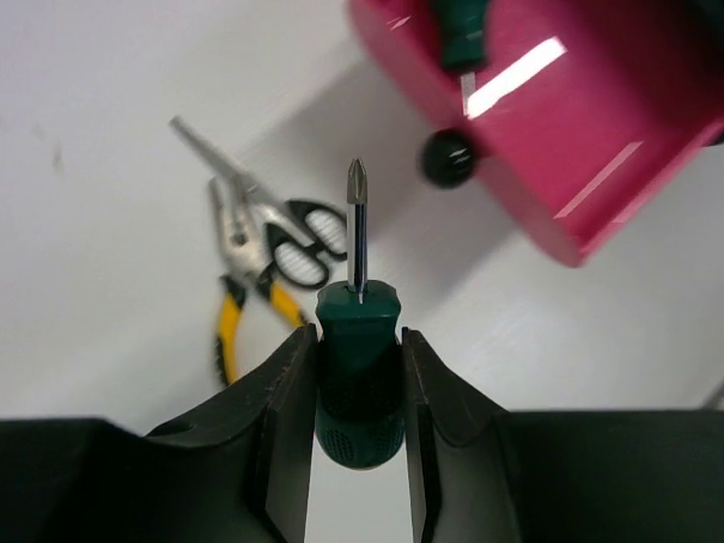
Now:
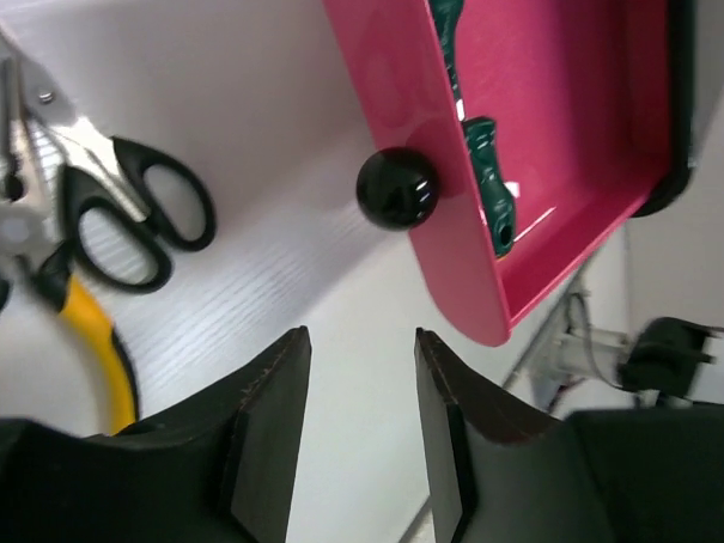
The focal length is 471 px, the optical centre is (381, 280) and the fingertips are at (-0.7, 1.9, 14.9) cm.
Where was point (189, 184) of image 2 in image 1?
[336, 218]
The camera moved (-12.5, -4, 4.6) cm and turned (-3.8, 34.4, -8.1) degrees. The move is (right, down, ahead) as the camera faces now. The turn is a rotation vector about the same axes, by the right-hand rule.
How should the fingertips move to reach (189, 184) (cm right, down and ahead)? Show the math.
Match in image 1: (336, 218)
Lens distortion: small
With the camera's turn undone = (336, 218) rotated by (3.8, -34.4, 8.1) degrees = (2, 130)
Disparity in x = 2 − 189 = -187 px
Pixels from centre = 2 − 381 = -379 px
Depth = (focal length × move right − pixels from centre × move ahead) / disparity = (471 × (-12.5) − (-379) × 4.6) / (-187) = (-5887.5 − (-1743.4)) / (-187) = -4144.1 / (-187) = 22.2 cm
Right of the camera = (x − centre x) × depth / focal length = (189 − 381) × 22.2 / 471 = -9.0 cm
Down from the camera = (y − centre y) × depth / focal length = (184 − 280) × 22.2 / 471 = -4.5 cm
From the fingertips = (right, down, depth) − fingertips = (-9.0, -4.5, 22.2) − (-0.7, 1.9, 14.9) = (-8.3, -6.4, 7.3) cm
Between the fingers? no
